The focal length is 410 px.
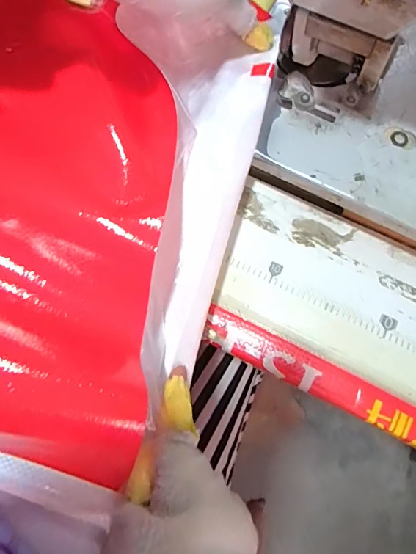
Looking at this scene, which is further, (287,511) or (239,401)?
(287,511)

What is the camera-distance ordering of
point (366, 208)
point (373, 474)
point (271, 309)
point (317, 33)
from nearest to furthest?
point (317, 33)
point (366, 208)
point (271, 309)
point (373, 474)

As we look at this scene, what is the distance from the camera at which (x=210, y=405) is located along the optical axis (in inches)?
18.83

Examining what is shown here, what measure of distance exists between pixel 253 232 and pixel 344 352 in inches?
4.80

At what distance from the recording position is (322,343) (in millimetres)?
327

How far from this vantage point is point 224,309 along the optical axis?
1.106 ft

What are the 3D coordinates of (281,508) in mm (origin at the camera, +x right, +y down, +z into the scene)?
(168, 499, 971)

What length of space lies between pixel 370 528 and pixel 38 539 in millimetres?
955

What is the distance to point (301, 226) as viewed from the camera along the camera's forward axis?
0.350 metres

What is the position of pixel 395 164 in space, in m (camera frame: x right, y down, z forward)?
(0.149, -0.089, 0.301)

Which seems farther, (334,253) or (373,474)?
(373,474)

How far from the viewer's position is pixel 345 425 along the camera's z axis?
0.987m

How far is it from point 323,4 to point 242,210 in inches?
6.87

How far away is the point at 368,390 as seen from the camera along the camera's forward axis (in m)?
0.316

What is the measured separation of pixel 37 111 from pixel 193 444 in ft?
0.757

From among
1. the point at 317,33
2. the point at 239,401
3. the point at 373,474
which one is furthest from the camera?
the point at 373,474

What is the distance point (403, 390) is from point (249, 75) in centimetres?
28.1

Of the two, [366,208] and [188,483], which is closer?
[188,483]

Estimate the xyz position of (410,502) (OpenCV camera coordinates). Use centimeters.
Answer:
(47.2, 51.1, 98.7)

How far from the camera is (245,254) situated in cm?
34.8

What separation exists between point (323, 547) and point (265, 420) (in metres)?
0.286

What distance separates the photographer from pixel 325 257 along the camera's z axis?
0.343 m

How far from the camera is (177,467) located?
0.793 feet
